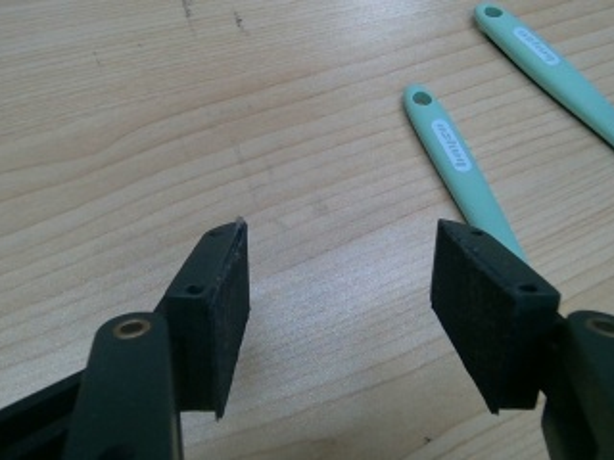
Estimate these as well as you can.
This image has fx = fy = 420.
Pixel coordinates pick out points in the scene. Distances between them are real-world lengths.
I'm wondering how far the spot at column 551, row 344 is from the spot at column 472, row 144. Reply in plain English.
About 0.112 meters apart.
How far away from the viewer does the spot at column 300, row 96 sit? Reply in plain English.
It's roughly 0.169 meters from the lens.
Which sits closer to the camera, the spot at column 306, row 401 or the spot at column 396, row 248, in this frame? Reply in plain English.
The spot at column 306, row 401 is closest.
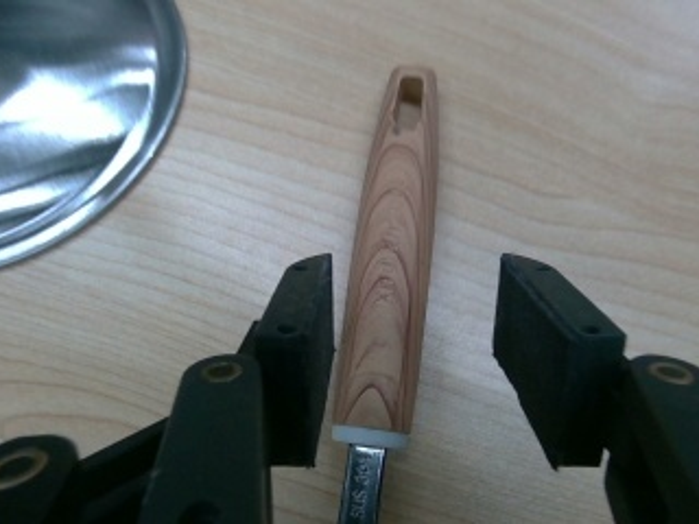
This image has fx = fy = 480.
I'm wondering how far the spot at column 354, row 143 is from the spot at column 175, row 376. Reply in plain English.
About 0.094 meters apart.
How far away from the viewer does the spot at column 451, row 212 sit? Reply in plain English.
It's roughly 0.156 meters from the lens.
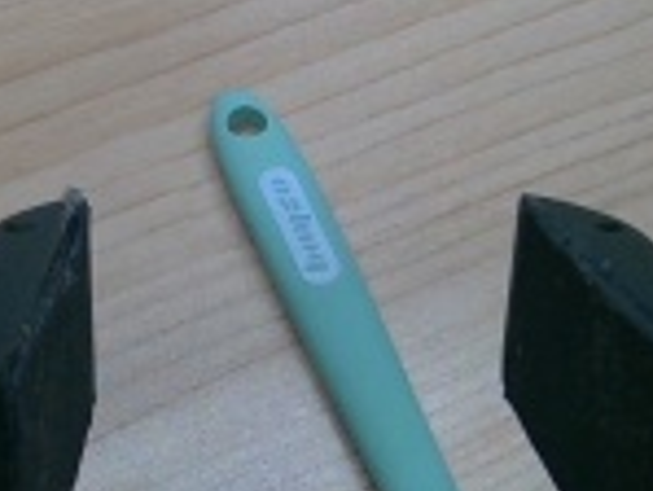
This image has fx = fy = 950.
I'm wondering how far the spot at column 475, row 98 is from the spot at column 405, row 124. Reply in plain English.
About 0.017 meters apart.
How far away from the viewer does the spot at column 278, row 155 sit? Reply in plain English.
It's roughly 0.173 meters from the lens.
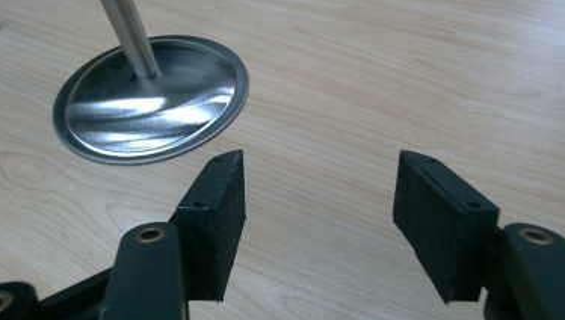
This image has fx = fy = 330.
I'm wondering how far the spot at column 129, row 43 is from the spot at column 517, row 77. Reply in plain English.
About 0.299 meters apart.
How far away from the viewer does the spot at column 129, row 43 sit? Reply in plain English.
It's roughly 0.224 meters from the lens.
